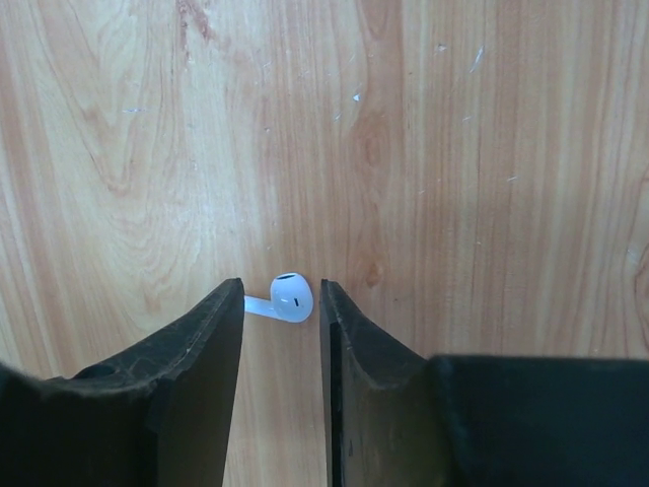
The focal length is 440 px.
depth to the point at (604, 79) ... 14.2 centimeters
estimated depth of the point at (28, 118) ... 15.7 centimeters
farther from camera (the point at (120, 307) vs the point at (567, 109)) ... the point at (120, 307)
